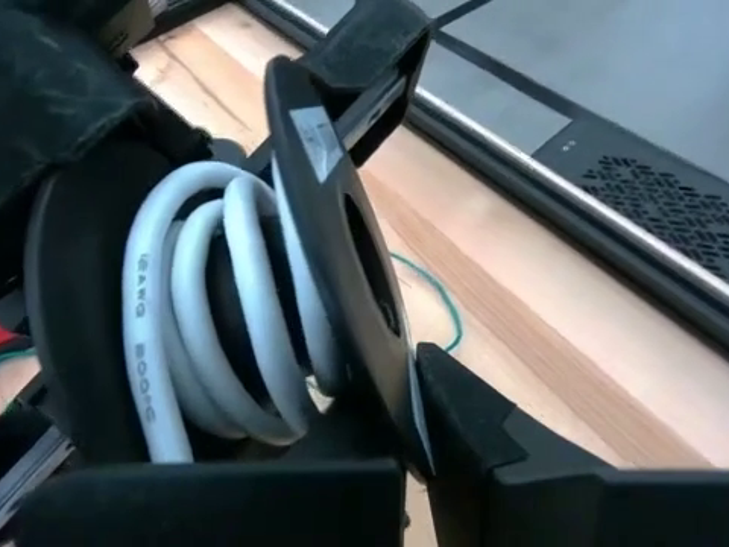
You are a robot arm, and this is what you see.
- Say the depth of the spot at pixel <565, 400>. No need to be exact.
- about 26cm
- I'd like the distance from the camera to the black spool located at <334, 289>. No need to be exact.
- about 7cm
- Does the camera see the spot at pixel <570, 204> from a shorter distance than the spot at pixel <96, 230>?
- nope
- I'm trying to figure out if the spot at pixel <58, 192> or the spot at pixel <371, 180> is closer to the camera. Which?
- the spot at pixel <58, 192>
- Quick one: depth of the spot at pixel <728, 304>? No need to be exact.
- about 25cm
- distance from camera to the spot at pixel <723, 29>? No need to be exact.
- about 161cm
